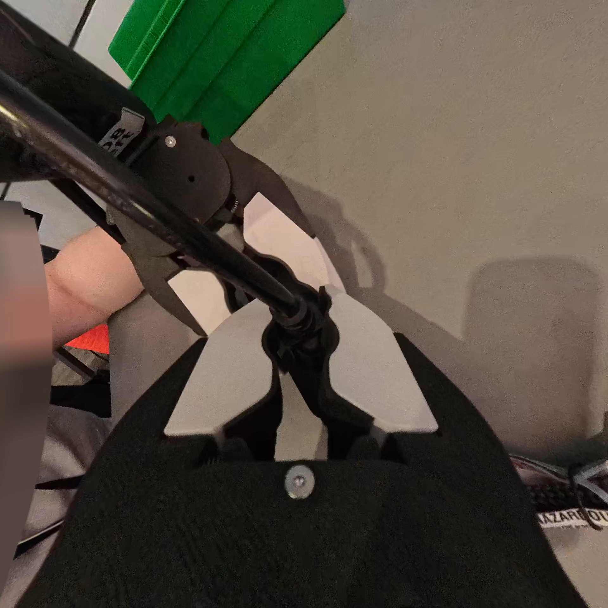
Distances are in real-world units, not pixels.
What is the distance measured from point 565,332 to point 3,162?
21.3 cm

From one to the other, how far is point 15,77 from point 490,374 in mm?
195

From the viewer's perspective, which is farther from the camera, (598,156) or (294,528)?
(598,156)

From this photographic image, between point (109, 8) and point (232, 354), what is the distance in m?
2.92

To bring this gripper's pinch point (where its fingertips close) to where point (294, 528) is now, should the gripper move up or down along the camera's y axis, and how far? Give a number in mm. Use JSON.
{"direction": "down", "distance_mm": 45}

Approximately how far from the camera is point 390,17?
8.44 inches

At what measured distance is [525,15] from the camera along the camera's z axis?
15.4 cm

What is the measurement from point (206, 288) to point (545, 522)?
0.19m

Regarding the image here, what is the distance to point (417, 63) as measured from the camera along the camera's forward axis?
19.0cm

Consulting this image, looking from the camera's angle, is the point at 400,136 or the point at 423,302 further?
the point at 400,136

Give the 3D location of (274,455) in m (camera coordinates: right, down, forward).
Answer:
(-0.022, 0.110, 0.185)

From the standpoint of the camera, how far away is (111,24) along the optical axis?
179.0 cm

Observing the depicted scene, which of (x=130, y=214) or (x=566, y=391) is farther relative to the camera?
(x=566, y=391)

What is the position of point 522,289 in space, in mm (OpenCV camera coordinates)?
(108, -7, 127)

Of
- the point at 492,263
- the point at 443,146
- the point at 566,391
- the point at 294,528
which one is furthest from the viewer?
the point at 443,146

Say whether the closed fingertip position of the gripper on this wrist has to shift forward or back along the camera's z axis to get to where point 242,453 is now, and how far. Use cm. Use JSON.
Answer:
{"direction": "back", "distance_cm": 8.7}

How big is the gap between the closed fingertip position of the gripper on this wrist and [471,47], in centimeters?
20.0

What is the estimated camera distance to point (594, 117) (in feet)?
0.41

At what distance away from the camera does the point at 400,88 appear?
0.19m

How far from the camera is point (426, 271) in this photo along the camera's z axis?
0.506ft

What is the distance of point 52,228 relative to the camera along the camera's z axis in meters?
2.32

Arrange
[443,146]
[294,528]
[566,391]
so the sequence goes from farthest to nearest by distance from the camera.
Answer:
1. [443,146]
2. [566,391]
3. [294,528]

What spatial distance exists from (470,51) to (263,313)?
0.22 m

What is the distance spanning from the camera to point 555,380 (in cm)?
11.3

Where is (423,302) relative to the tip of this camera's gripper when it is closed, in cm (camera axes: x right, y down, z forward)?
(7.2, 0.6, 0.6)

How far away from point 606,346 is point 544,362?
0.02 metres

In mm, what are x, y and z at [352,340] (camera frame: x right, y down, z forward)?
(17, 13, 92)
